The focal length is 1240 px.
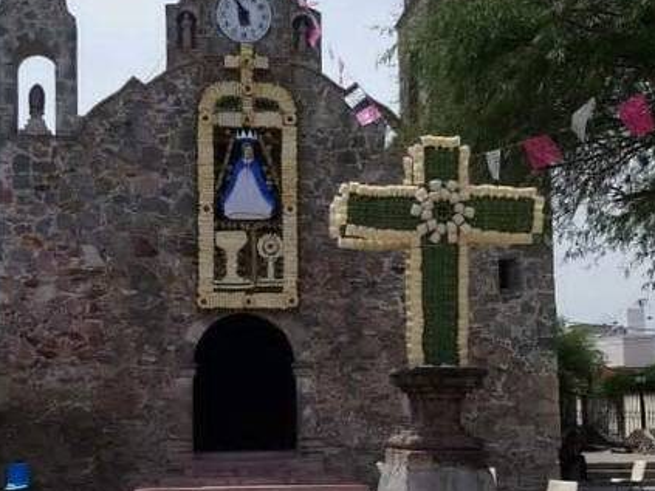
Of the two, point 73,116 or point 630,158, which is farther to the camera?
point 73,116

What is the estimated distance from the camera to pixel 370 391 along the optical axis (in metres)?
20.3

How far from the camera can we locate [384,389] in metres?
20.4

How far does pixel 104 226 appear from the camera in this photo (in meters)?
19.7

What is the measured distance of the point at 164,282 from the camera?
1974 centimetres

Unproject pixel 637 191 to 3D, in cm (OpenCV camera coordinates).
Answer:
(293, -52, 1185)

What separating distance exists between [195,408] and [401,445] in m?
13.8

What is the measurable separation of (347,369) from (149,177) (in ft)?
14.7

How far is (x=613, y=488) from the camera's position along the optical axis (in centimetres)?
2126

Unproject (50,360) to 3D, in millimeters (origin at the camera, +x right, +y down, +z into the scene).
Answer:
(-4363, 1806, 19339)

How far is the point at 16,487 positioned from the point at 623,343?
3862 cm

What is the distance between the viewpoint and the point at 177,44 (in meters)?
20.3

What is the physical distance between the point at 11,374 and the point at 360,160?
21.8 feet

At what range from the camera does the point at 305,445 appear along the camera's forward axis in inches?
783

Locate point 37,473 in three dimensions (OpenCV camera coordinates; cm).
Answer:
(-449, 353, 1910)

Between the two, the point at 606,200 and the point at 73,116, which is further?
the point at 73,116

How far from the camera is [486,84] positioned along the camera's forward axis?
1154cm

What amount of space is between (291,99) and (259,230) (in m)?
2.25

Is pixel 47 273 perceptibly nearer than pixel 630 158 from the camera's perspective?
No

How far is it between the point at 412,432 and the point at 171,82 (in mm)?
12590

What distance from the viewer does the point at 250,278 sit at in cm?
1992
